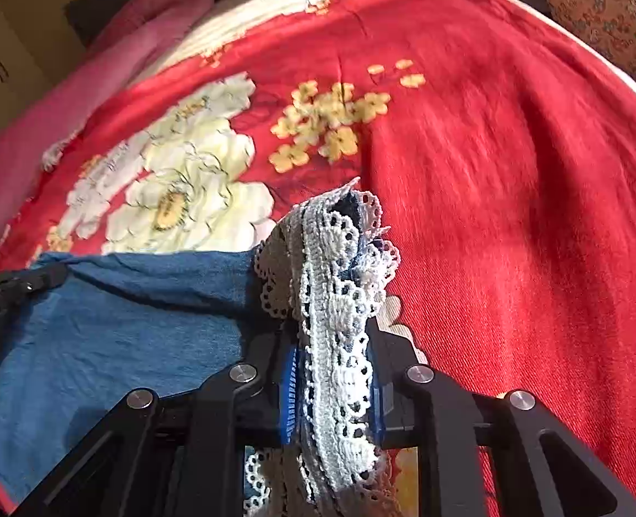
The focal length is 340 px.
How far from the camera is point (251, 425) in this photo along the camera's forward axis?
6.5 centimetres

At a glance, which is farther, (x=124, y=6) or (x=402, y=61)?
(x=124, y=6)

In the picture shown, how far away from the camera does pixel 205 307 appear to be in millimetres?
151

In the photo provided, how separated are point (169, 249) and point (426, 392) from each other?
185 mm

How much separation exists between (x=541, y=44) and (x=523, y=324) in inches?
8.75

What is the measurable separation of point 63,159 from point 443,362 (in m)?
0.736

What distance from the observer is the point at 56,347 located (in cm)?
18.1

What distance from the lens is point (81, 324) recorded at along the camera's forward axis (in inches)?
7.17

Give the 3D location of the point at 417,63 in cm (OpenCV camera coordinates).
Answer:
(7.2, -14.1, 20.8)

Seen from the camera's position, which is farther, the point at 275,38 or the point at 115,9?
the point at 115,9

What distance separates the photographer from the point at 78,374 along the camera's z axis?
163 mm

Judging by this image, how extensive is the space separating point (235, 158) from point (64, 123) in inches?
27.73

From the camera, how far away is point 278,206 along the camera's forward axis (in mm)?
187

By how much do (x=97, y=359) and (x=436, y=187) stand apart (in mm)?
208

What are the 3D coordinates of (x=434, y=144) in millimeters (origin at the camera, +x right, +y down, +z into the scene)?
(60, -58, 159)

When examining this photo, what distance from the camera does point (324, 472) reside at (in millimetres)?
71

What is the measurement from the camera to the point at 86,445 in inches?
1.95

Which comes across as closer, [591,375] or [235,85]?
[591,375]

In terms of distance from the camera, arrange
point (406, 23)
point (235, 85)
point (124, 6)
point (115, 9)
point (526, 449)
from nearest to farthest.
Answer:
point (526, 449), point (406, 23), point (235, 85), point (124, 6), point (115, 9)

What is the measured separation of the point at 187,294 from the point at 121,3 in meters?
2.368

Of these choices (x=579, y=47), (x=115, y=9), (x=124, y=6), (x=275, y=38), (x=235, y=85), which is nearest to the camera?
(x=579, y=47)

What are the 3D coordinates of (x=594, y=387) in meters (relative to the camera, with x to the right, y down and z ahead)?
(0.094, 0.048, 0.081)

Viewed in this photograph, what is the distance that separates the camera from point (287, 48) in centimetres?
33.1
